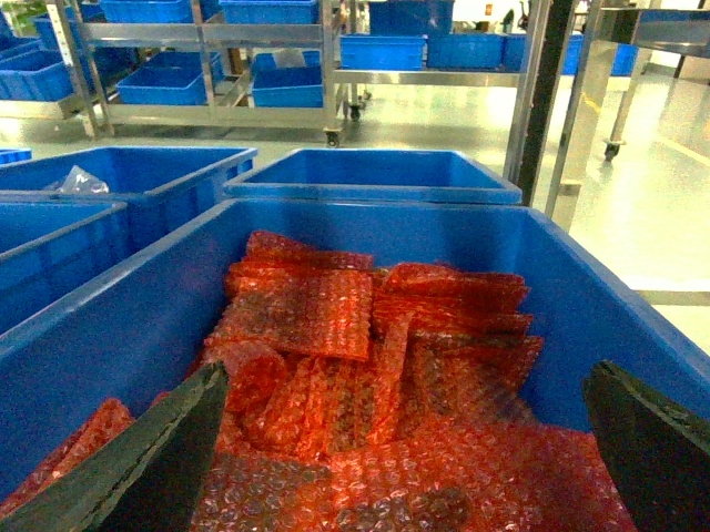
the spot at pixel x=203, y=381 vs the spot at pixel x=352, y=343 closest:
spot at pixel x=203, y=381
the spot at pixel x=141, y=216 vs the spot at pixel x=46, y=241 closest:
spot at pixel x=46, y=241
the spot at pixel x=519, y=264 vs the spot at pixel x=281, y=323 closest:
spot at pixel x=281, y=323
